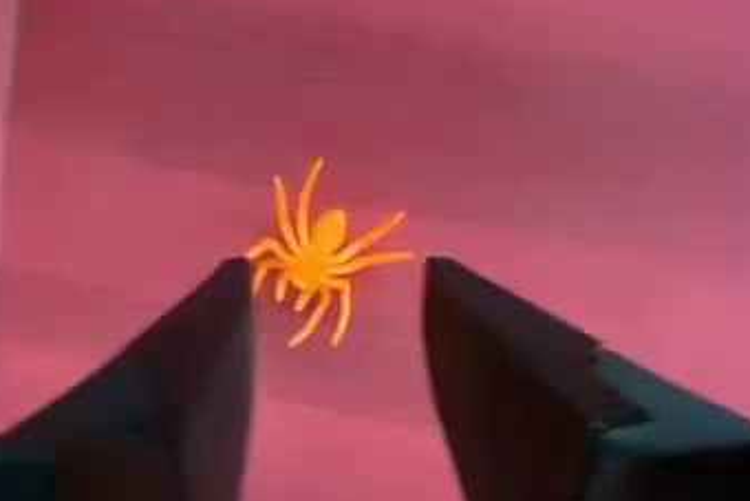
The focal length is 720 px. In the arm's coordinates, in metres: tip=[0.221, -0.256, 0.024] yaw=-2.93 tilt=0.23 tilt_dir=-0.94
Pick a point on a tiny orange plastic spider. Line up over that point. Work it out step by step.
Tiny orange plastic spider: at (314, 261)
Going straight down, the gripper lands at: (349, 237)
Gap right in the picture ≈ -0.006 m
Gap up in the picture ≈ -0.005 m
Picture right, in the arm's axes = (cos(yaw), sin(yaw)) = (cos(-2.93), sin(-2.93)) = (-0.978, -0.210)
Picture up, in the arm's axes = (-sin(yaw), cos(yaw)) = (0.210, -0.978)
Move = gap right × picture right + gap up × picture up = -0.006 × (-0.978, -0.210) + (-0.005) × (0.210, -0.978) = (0.005, 0.006) m
New position = tip + move = (0.221, -0.256) + (0.005, 0.006) = (0.226, -0.250) m
Length of the move = √(0.005² + 0.006²) = 0.008 m
Already lined up (within 0.02 m)? 0.008 < 0.02, so yes
